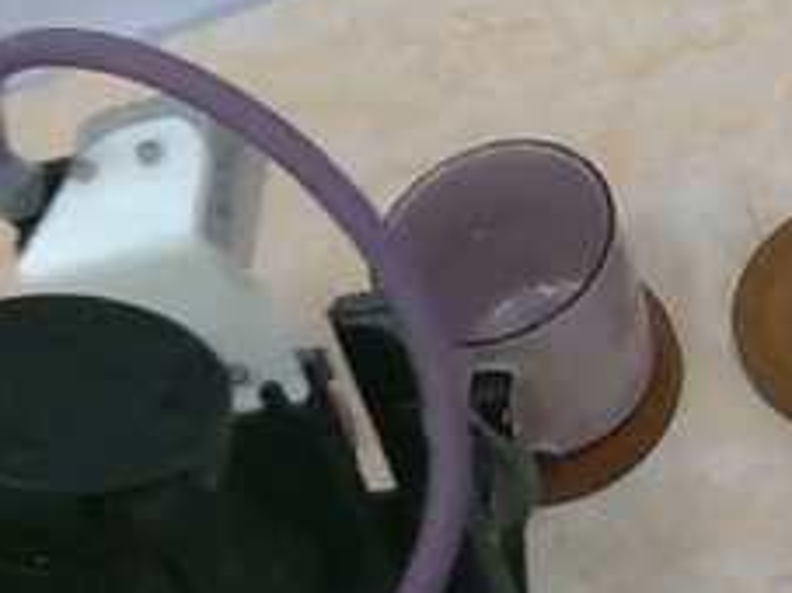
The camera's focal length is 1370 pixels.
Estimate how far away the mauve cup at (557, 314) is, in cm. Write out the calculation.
True size ≈ 11.3 cm
Endpoints: (470, 152), (617, 425)
Size in the image = sqrt((617 - 470)^2 + (425 - 152)^2) = 310 px
Depth = focal length * true size / size in the image = 1370 * 11.3 / 310 = 49.9 cm
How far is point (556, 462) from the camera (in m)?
0.52
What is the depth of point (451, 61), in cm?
66.4
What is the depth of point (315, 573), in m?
0.33
